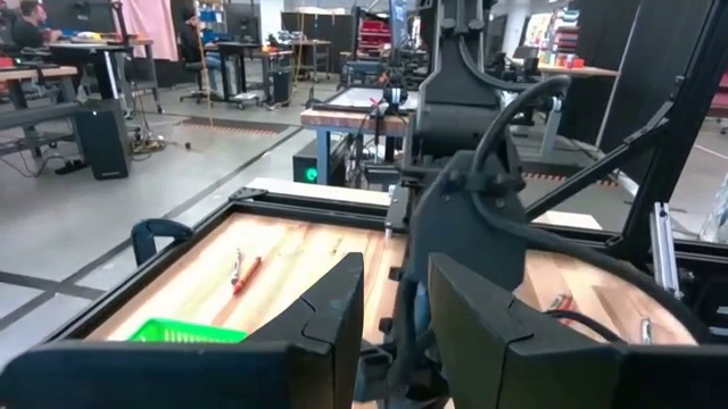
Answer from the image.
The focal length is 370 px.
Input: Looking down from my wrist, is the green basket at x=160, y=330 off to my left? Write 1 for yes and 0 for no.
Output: 1
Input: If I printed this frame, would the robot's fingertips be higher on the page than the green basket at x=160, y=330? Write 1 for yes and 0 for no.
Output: 1
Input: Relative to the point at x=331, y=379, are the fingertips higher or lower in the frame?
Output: Higher
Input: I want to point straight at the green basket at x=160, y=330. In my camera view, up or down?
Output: Down
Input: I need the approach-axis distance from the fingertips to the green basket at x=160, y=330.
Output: 20.8 centimeters
